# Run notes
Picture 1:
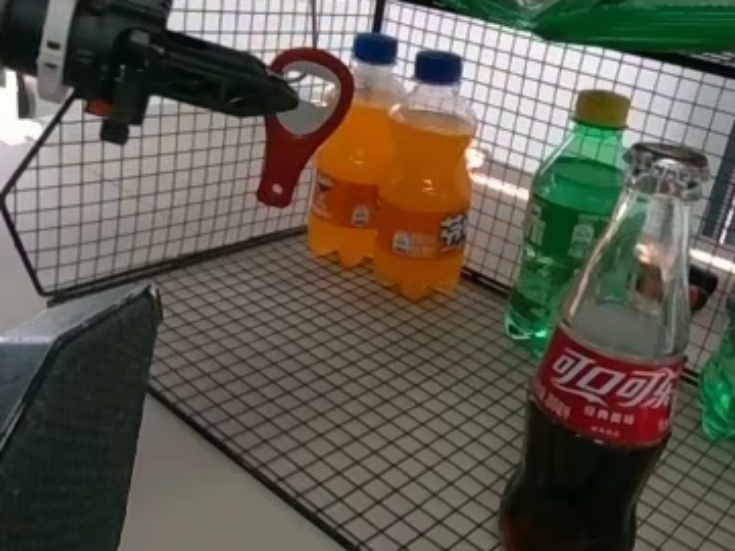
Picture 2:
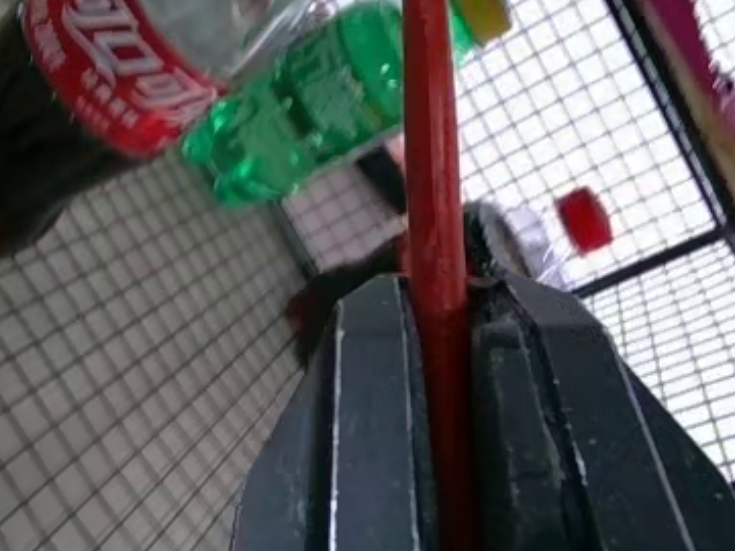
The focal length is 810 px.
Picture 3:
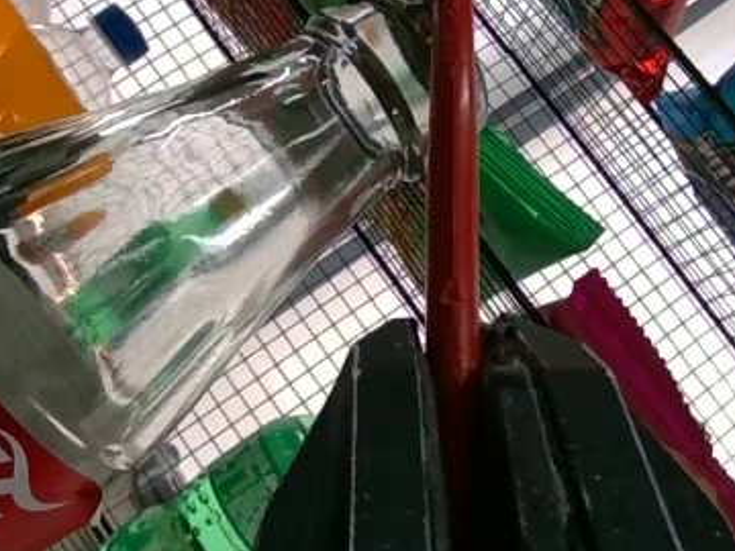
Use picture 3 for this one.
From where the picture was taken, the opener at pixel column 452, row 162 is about 9 centimeters away.
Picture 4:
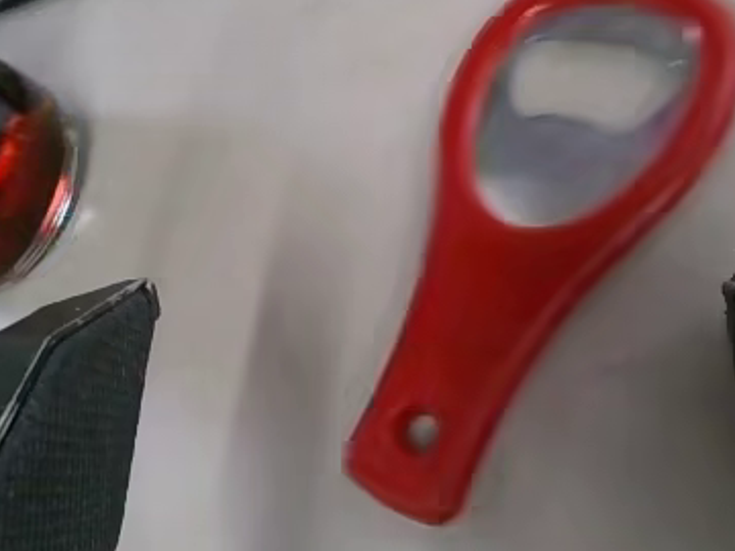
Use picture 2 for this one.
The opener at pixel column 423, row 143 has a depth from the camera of 9 centimeters.
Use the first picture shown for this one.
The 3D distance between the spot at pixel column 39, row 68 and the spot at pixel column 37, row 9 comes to 3 centimeters.
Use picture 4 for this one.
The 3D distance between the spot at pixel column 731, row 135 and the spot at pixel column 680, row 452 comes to 4 centimeters.
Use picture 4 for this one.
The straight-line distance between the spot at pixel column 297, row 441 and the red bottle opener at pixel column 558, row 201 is 5 centimeters.
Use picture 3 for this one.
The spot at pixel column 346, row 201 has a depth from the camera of 12 centimeters.
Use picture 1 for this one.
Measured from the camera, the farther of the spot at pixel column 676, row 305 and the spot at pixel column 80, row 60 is the spot at pixel column 80, row 60.
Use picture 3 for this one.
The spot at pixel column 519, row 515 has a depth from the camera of 7 centimeters.
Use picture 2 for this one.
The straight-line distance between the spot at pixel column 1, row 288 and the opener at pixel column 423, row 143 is 21 centimeters.
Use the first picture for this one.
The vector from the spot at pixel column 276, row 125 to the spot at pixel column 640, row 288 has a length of 20 centimeters.
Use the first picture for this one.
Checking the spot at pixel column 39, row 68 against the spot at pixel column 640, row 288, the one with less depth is the spot at pixel column 640, row 288.
